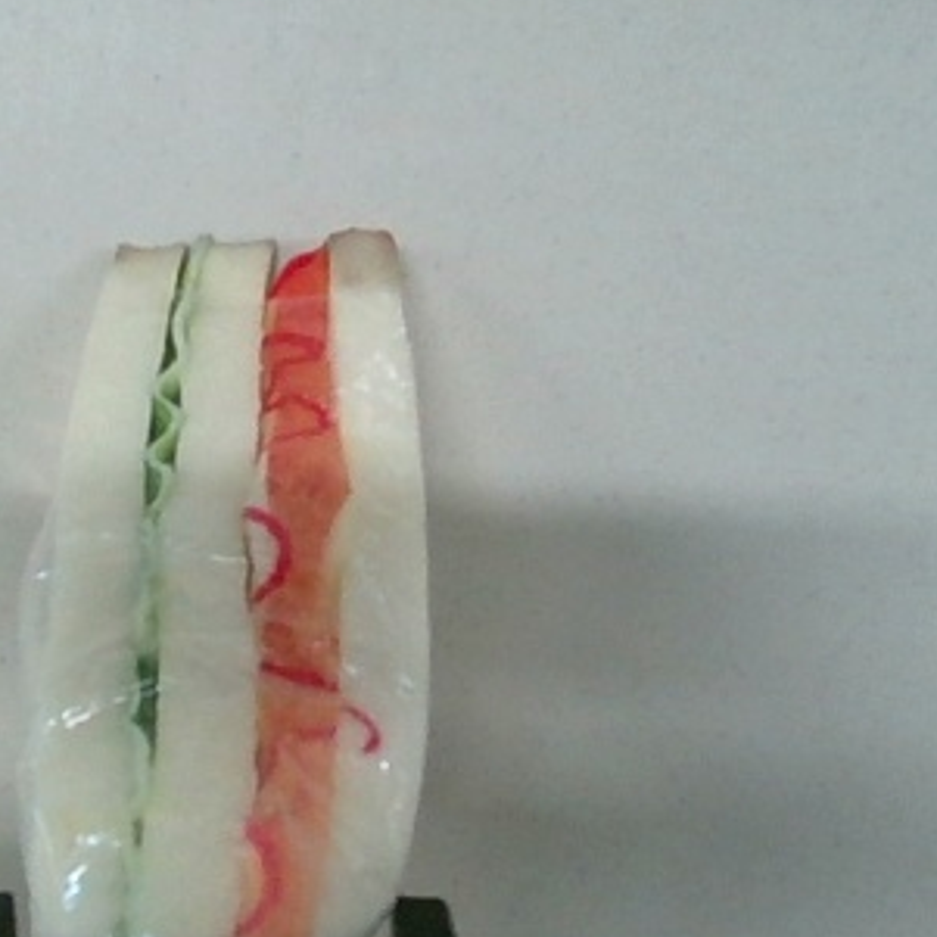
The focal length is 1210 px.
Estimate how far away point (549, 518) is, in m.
0.208
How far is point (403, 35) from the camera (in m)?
0.190
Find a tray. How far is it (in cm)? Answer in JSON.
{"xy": [848, 269], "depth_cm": 20.0}
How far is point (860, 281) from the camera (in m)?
0.201
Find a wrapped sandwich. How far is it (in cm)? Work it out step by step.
Location: (225, 677)
Edge pixels: (20, 760), (421, 765)
Size in the image = √((421 − 20)² + (765 − 760)²) = 401 px
True size ≈ 4.9 cm
Distance = focal length × true size / size in the image = 1210 × 4.9 / 401 = 14.8 cm
